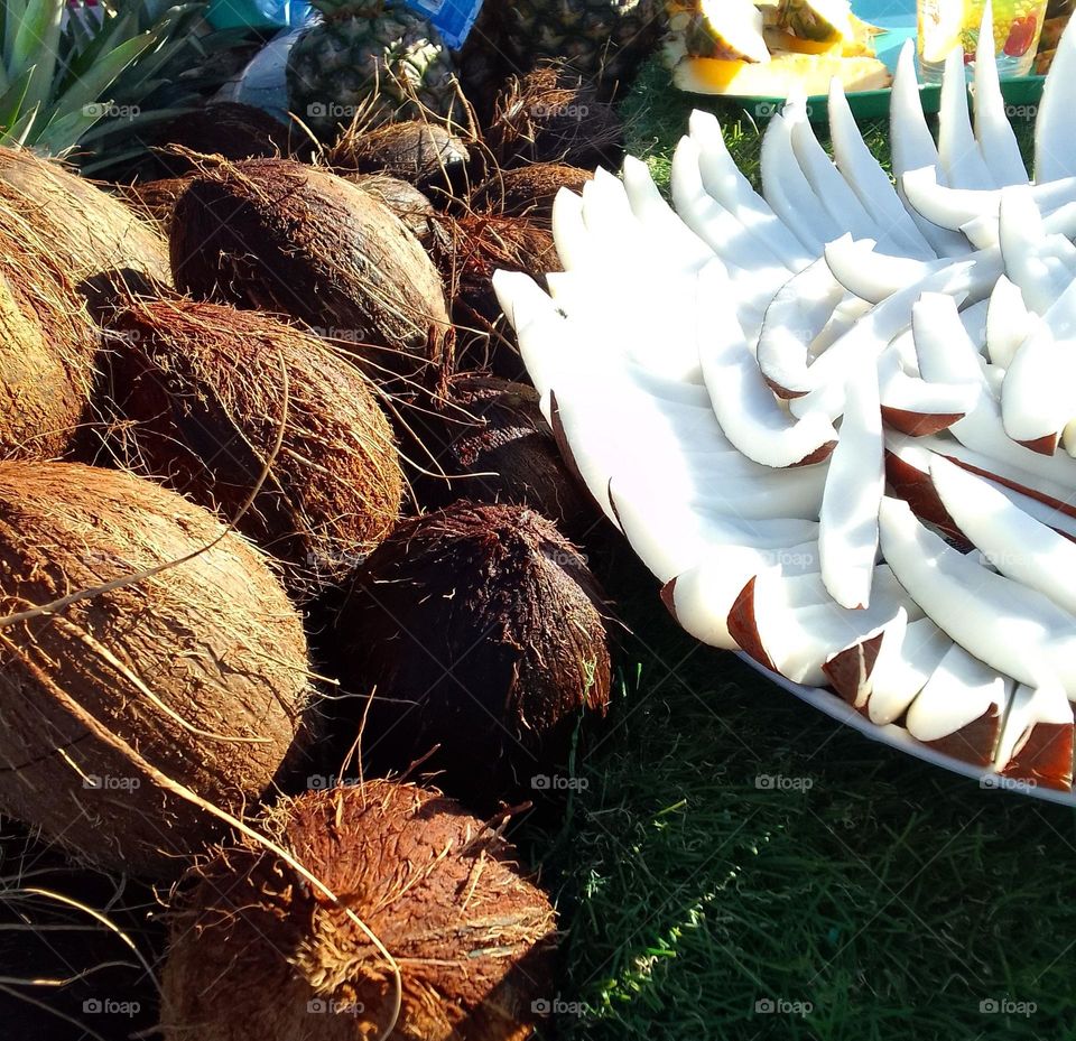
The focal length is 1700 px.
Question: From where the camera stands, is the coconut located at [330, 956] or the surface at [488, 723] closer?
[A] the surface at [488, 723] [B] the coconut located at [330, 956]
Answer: [B]

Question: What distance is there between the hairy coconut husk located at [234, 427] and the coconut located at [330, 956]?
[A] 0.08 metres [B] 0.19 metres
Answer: [B]

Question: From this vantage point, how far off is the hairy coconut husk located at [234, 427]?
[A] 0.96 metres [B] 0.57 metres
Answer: [B]

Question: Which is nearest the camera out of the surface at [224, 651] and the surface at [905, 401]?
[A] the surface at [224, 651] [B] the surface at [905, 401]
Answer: [A]

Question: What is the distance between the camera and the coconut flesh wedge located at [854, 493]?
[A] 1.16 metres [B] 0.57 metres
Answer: [B]

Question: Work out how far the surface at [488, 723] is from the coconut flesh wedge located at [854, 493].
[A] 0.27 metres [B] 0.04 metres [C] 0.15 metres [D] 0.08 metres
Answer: [C]

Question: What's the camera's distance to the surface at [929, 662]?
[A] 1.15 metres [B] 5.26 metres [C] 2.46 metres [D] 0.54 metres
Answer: [D]

